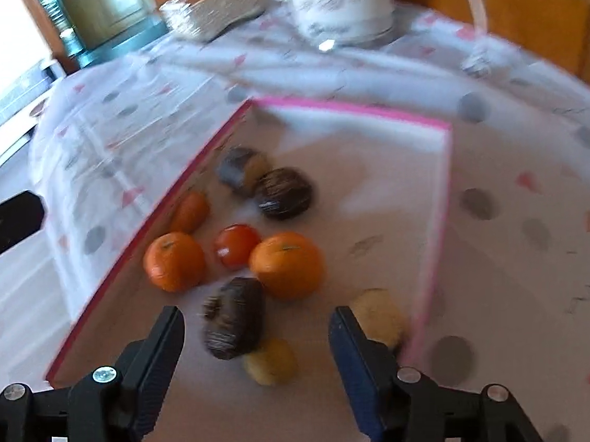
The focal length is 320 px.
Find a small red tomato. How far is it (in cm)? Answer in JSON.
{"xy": [235, 244], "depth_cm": 20.3}
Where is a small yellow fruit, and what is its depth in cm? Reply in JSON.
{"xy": [272, 364], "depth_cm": 15.3}
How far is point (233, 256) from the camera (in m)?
0.203
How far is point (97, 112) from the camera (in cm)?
47.3
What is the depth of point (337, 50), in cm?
38.9
